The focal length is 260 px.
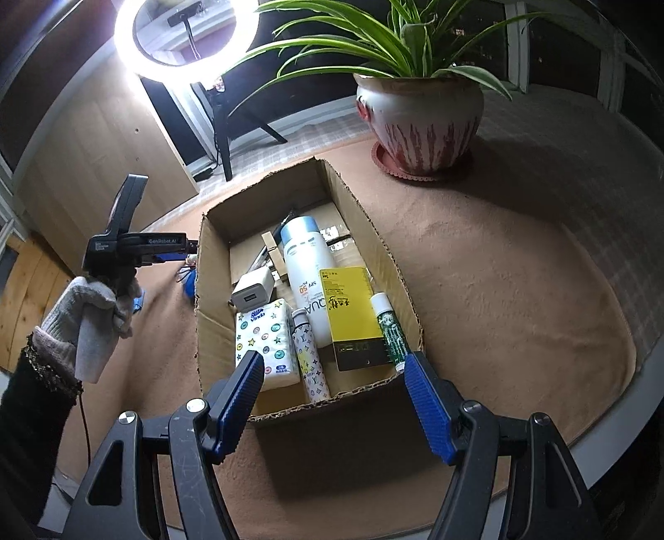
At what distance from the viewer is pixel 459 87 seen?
17.6 cm

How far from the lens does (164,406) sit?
0.241 meters

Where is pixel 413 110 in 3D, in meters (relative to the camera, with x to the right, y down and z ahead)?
(0.082, -0.181, 0.208)

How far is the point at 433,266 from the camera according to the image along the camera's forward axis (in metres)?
0.243

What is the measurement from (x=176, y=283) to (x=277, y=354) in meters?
0.246

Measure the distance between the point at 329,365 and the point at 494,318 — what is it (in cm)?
15.5

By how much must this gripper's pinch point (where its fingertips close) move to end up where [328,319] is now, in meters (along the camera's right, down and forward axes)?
(-0.005, -0.011, 0.080)

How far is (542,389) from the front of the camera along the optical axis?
0.155 metres

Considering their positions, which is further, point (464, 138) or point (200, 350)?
point (464, 138)

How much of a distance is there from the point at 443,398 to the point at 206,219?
31.6cm

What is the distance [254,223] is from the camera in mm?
326

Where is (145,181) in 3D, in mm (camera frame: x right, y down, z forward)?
(-226, -128, 227)

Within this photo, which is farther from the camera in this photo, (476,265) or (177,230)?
(177,230)

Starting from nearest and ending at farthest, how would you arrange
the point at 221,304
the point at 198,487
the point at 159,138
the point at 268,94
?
the point at 198,487, the point at 221,304, the point at 159,138, the point at 268,94

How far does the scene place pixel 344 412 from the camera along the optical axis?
0.198 metres

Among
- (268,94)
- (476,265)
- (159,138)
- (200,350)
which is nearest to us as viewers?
(200,350)

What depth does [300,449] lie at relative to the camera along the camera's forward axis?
18.9 centimetres

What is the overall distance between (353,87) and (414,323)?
23.53 inches

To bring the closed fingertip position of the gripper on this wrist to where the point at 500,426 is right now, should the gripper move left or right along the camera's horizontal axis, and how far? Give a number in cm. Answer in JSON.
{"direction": "right", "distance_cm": 5.5}

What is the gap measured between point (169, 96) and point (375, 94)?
486mm

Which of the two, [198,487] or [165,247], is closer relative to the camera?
[198,487]

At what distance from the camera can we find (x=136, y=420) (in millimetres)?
57

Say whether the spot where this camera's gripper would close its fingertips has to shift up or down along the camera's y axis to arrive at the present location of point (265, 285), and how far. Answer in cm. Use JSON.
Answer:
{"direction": "up", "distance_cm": 3.9}

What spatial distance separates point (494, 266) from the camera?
0.224 meters

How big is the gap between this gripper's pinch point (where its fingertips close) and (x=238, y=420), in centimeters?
6.3

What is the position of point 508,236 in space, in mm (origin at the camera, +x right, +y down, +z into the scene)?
(197, -58, 236)

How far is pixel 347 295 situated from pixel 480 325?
0.124 meters
